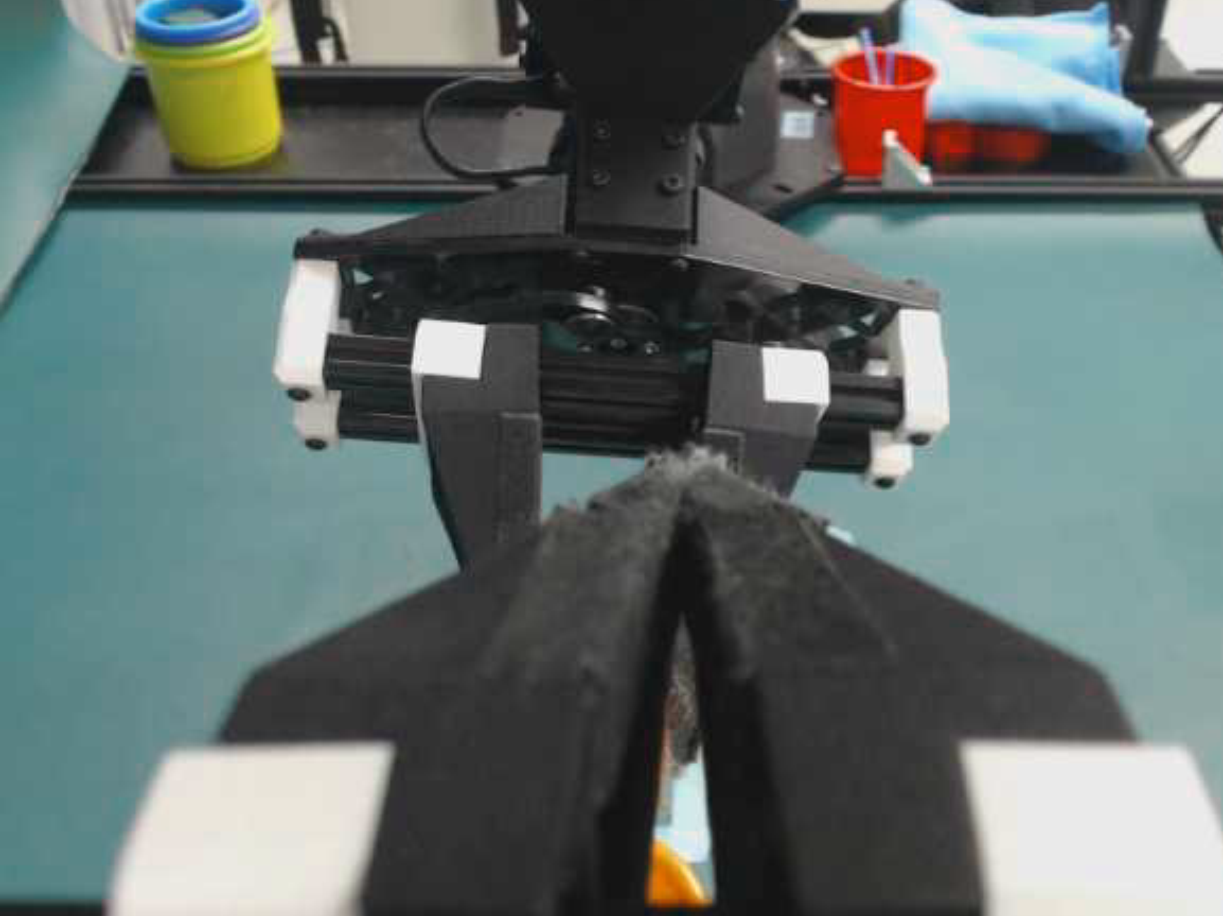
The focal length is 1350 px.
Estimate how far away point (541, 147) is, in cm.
79.8
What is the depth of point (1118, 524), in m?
0.554
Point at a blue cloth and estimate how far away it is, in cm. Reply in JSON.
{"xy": [1018, 45], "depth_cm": 87.7}
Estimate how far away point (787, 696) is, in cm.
6.5
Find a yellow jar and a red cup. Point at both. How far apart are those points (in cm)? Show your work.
Yellow jar: at (204, 66), depth ≈ 74.7 cm
Red cup: at (880, 109), depth ≈ 77.6 cm
Offset in the image plane ≈ 38.1 cm
Depth offset = 77.6 − 74.7 = 2.9 cm
Straight-line distance = √(offset in the image plane² + depth offset²) = √(38.1² + 2.9²) = 38.2 cm
